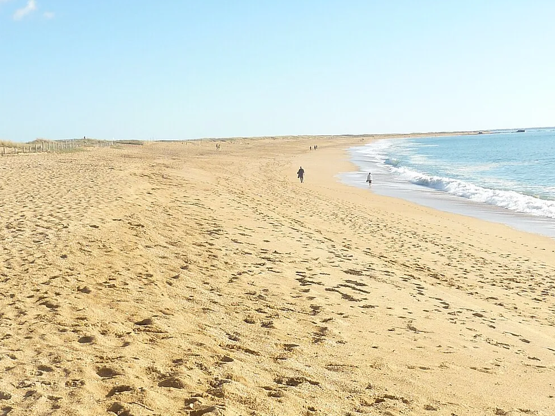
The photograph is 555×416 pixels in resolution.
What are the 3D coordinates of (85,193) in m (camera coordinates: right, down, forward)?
(-5.26, -0.33, 17.95)

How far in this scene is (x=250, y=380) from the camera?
573 cm

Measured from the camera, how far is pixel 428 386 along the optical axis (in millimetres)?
5939

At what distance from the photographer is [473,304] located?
9.46 m

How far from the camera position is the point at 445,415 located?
5.28 m

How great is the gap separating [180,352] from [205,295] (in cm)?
221

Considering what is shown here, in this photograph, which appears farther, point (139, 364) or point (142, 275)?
point (142, 275)

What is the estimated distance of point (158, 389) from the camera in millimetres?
5407

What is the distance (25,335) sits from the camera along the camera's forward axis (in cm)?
655

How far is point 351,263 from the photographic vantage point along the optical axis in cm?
1149

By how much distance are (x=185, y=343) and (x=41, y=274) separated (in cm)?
331

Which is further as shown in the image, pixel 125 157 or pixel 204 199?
pixel 125 157

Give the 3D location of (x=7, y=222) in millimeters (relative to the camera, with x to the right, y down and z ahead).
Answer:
(-5325, 337, 12981)

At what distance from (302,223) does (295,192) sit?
9.71 m

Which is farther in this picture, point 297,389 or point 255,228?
point 255,228

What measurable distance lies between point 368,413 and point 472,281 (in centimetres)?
664

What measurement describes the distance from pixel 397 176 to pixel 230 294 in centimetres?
3536

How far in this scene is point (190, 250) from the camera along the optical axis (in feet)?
36.9

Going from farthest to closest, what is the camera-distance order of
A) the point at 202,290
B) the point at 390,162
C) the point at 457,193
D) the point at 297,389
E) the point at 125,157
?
the point at 390,162, the point at 125,157, the point at 457,193, the point at 202,290, the point at 297,389

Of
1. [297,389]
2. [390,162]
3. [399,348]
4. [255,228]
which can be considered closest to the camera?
[297,389]

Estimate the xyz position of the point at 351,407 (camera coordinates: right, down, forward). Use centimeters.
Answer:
(65, 175, 530)

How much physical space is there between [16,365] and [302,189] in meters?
22.4

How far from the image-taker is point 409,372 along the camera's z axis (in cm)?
630
